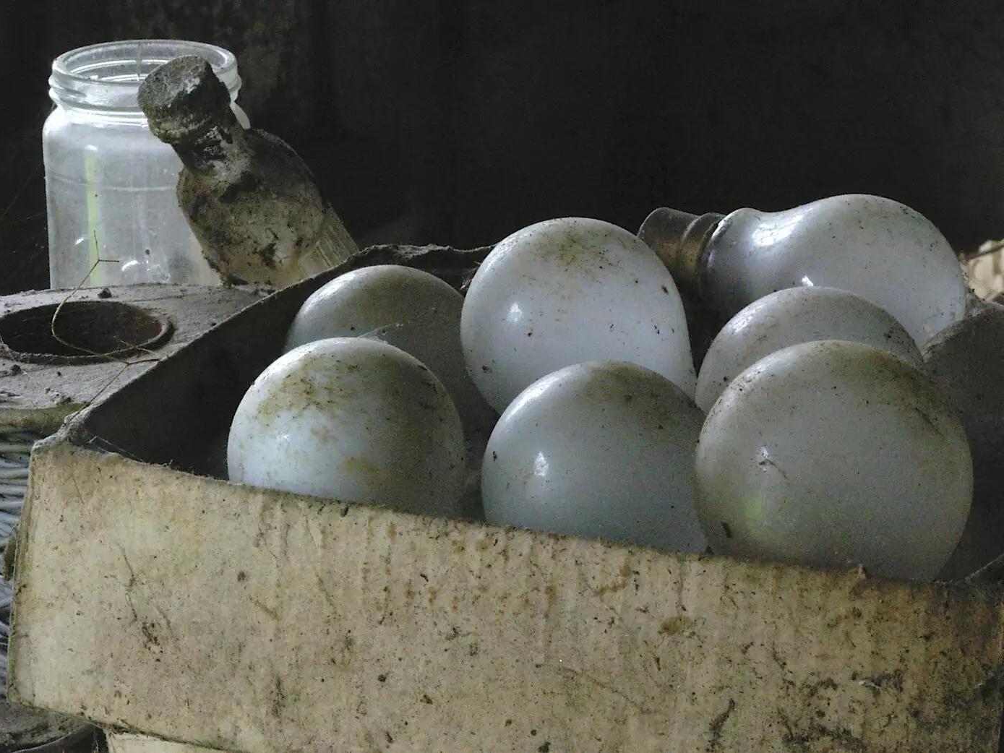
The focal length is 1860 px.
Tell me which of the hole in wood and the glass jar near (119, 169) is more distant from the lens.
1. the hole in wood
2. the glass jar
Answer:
2
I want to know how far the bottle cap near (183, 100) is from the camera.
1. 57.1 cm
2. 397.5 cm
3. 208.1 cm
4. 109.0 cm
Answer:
1
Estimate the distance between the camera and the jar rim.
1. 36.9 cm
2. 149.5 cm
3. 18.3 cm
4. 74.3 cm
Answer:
4
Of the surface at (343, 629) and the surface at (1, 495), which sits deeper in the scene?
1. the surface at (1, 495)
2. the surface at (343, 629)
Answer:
1
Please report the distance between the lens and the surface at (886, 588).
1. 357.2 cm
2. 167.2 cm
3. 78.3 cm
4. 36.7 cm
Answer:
4
